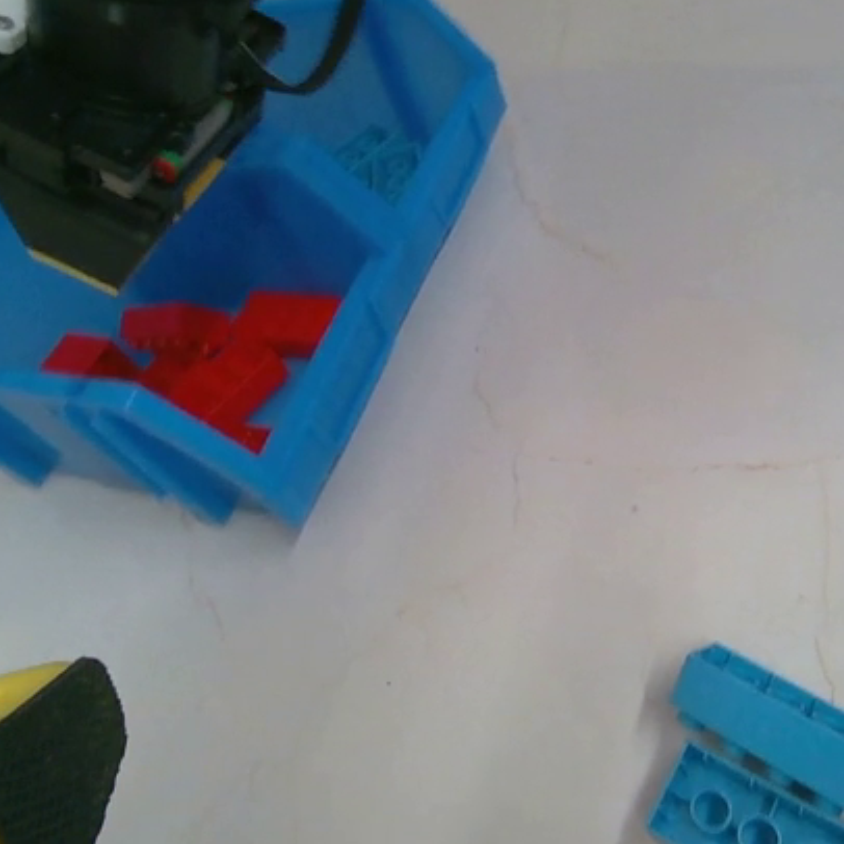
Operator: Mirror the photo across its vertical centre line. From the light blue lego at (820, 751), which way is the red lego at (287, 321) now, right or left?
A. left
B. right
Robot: B.
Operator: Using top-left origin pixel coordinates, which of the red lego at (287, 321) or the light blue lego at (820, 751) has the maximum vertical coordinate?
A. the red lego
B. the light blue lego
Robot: B.
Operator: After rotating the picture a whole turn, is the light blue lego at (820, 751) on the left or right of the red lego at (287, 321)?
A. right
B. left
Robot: A.
